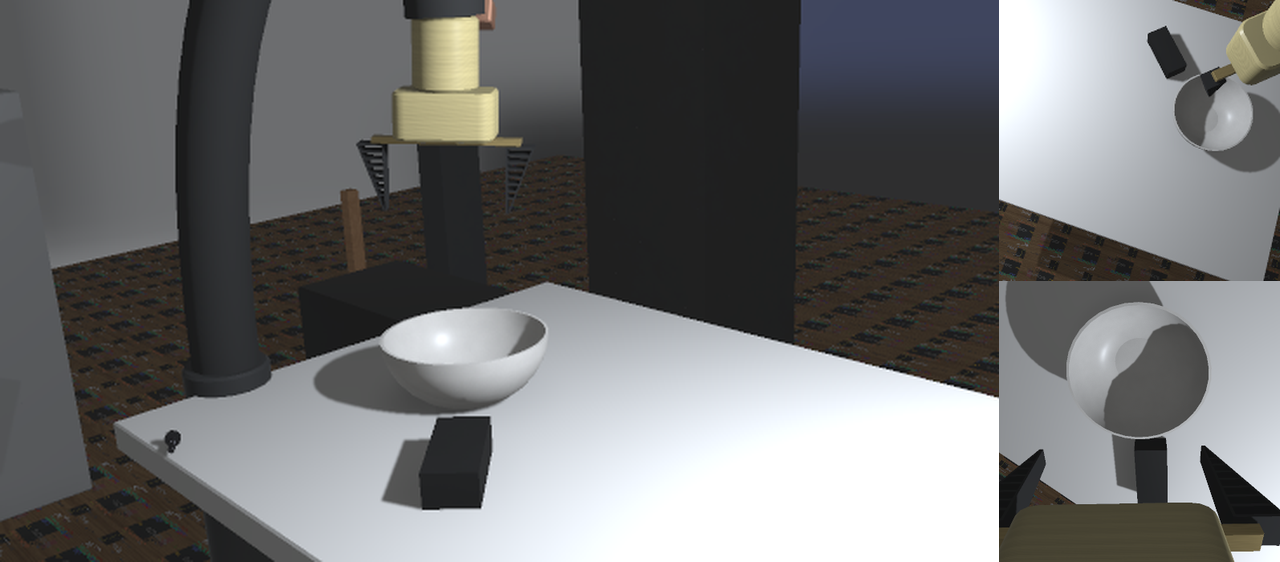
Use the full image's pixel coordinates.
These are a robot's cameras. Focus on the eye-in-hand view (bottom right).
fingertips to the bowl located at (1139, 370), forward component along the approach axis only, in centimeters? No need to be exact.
That'd be 18 centimeters.

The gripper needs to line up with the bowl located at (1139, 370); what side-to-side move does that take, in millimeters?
17 millimeters to the right, roughly.

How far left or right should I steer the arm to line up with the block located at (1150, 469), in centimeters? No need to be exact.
Just about 4 centimeters to the right.

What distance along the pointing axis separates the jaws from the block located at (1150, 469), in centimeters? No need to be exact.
About 15 centimeters, forward only.

